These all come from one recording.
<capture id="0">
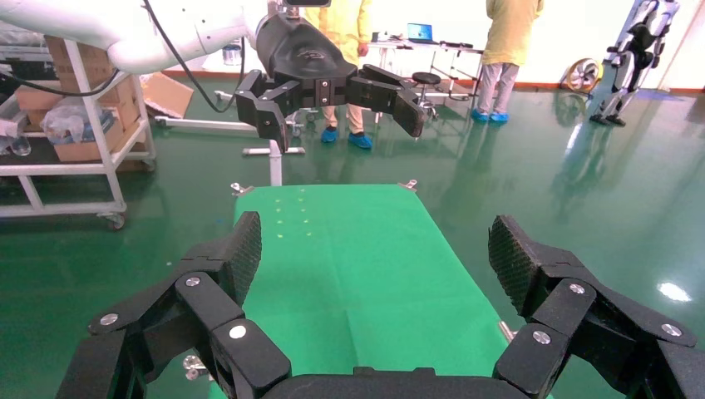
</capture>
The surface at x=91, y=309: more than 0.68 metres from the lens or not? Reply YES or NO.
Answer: YES.
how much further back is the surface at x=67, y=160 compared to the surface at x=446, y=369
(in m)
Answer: About 1.11 metres.
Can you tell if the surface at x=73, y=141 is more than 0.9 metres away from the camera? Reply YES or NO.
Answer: YES.
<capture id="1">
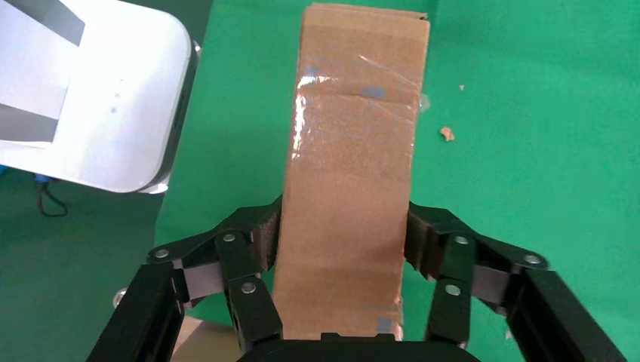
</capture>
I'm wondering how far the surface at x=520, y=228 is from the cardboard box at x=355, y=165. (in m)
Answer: About 0.29 metres.
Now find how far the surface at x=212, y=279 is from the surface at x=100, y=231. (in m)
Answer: About 1.22 metres.
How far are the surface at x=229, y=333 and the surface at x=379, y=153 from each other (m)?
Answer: About 0.31 metres.
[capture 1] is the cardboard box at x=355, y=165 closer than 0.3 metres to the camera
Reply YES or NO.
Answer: YES.
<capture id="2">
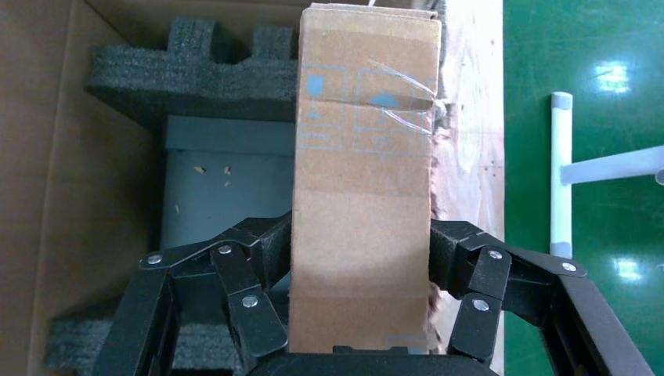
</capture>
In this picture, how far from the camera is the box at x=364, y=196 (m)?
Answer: About 0.13 metres.
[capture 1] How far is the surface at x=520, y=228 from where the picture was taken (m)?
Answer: About 0.34 metres.
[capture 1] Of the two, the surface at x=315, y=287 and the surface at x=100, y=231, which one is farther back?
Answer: The surface at x=100, y=231.
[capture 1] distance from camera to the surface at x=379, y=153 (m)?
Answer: About 0.13 metres.
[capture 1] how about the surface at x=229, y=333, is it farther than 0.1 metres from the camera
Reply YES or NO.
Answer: YES.
